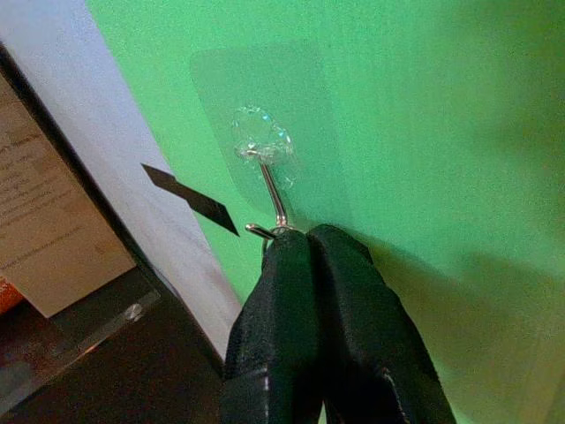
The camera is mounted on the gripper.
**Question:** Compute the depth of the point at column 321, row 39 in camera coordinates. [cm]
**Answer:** Around 6.7 cm

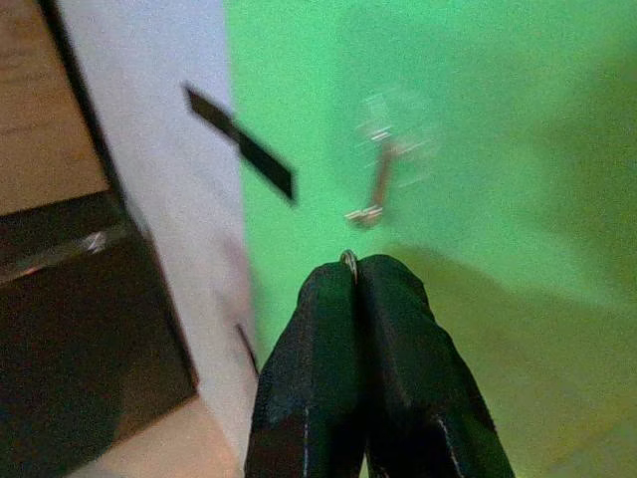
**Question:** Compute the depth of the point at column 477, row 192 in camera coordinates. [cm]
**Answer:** Around 9.1 cm

